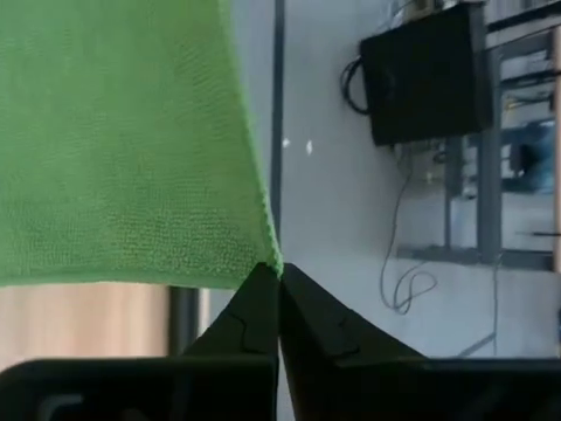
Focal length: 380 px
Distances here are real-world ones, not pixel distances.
Checking: how far is point (x=374, y=303) from point (x=533, y=151)?
=> 128 centimeters
Please report the distance between the lens and point (x=374, y=303).
=> 225 centimeters
Relative to the camera, is point (x=105, y=295) nearer than point (x=307, y=174)? True or false?
=> True
